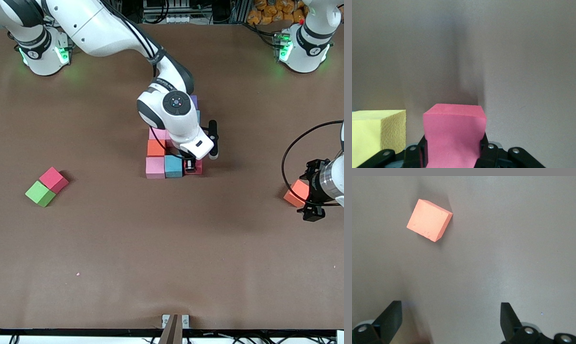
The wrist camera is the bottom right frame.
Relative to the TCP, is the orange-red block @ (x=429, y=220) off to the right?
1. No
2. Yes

1. No

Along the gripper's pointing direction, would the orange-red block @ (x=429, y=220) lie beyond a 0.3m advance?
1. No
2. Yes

1. No

